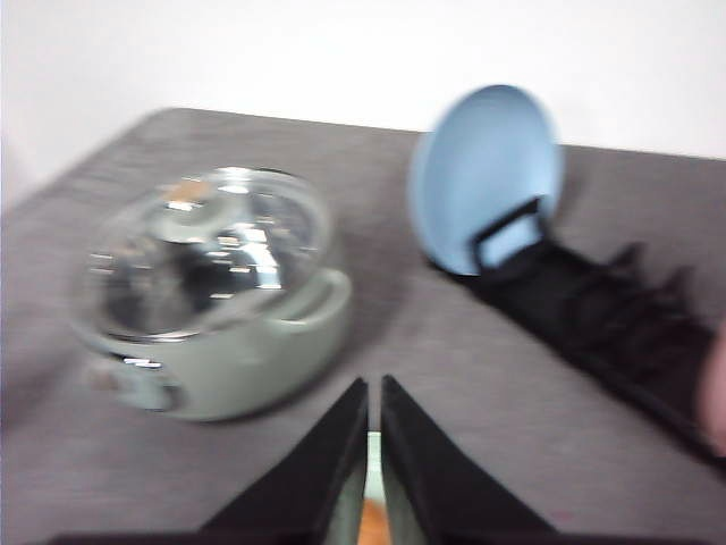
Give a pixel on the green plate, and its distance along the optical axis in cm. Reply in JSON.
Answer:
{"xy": [374, 453], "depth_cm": 11.2}

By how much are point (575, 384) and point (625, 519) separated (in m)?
0.120

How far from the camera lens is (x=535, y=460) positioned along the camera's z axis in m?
0.429

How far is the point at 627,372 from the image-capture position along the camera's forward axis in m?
0.452

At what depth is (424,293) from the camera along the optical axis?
58.4 cm

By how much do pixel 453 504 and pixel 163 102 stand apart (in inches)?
45.22

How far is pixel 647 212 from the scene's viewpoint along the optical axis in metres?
0.628

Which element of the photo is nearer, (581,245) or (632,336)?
(632,336)

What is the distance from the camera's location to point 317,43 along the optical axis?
831 millimetres

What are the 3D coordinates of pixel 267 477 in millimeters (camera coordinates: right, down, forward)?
(-16, 31, 78)

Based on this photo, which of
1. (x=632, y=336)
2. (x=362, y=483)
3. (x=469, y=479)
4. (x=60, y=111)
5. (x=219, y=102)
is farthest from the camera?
(x=60, y=111)

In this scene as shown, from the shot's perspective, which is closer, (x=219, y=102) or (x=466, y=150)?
(x=466, y=150)

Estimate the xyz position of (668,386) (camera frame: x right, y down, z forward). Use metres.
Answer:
(0.261, 0.102, 0.456)

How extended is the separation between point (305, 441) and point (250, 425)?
42.9cm

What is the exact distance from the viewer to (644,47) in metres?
0.635

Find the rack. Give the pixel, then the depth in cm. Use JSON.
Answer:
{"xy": [601, 318], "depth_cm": 50.0}

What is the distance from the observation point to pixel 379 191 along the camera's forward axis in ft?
2.430

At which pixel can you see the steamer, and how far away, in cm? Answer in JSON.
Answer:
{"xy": [210, 295], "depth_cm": 57.9}

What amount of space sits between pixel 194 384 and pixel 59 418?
0.206 metres

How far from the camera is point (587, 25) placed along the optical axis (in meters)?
0.648
